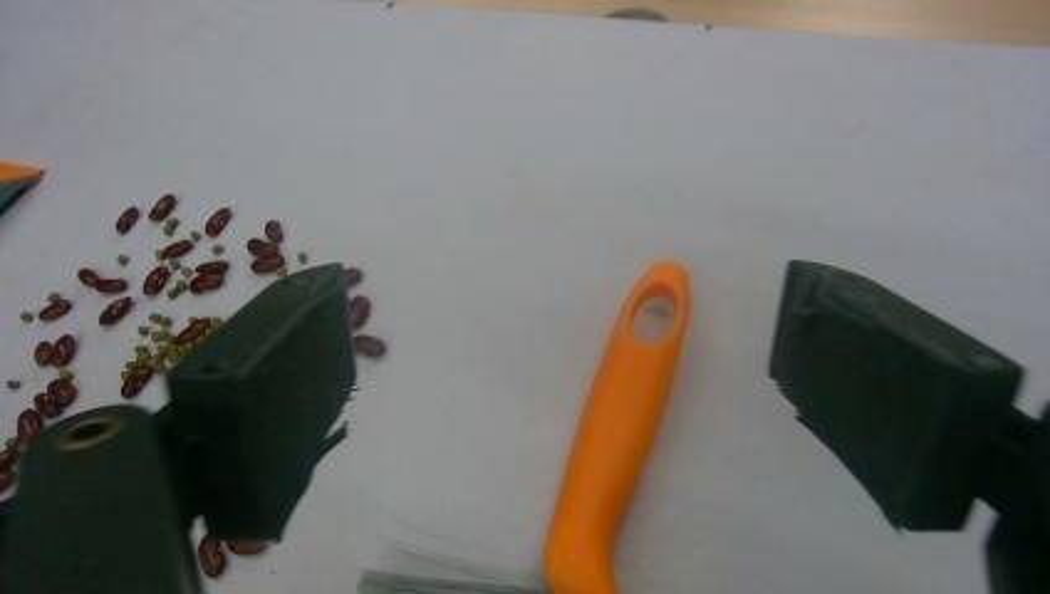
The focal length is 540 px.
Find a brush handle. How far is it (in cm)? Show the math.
Position in the image: (635, 370)
Edges: (582, 418), (651, 437)
Span in pixels = sqrt((651 - 582)**2 + (437 - 418)**2) = 72 px
Real span ~ 2.3 cm
Depth = focal length * real span / span in pixels = 540 * 2.3 / 72 = 17.2 cm
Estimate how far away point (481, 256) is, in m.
0.232
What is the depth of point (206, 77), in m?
0.345
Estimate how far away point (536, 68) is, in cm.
29.1
